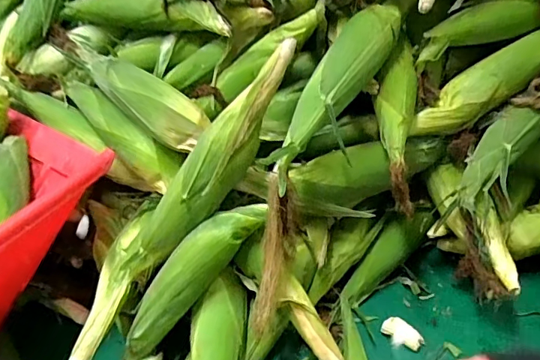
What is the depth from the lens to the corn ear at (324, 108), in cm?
55.3
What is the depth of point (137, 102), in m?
0.613
